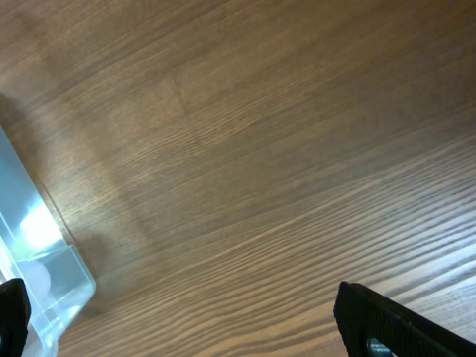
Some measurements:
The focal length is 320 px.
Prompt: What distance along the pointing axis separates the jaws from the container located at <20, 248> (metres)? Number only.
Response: 0.201

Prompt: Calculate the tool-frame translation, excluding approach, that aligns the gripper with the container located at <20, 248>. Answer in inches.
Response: left 7.1, down 5.3

